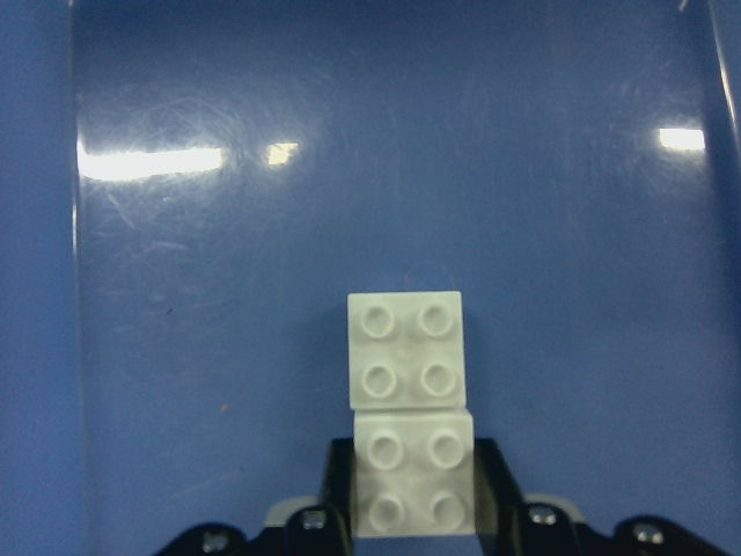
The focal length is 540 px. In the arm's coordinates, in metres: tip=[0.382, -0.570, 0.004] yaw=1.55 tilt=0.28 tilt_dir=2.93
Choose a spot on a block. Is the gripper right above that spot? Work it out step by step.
Block: pixel (408, 365)
Where the gripper would land: (412, 472)
Error right in the picture ~ -0.003 m
Error up in the picture ~ 0.032 m
Picture right, in the arm's axes = (cos(yaw), sin(yaw)) = (cos(1.55), sin(1.55)) = (0.021, 1.000)
Picture up, in the arm's axes = (-sin(yaw), cos(yaw)) = (-1.000, 0.021)
Move = error right * picture right + error up * picture up = -0.003 * (0.021, 1.000) + 0.032 * (-1.000, 0.021) = (-0.032, -0.002) m
Goal = tip + move = (0.382, -0.570) + (-0.032, -0.002) = (0.350, -0.572) m
Distance to move = sqrt((-0.032)**2 + (-0.002)**2) = 0.032 m
Lined up (within 0.02 m)? 0.032 >= 0.02, so no
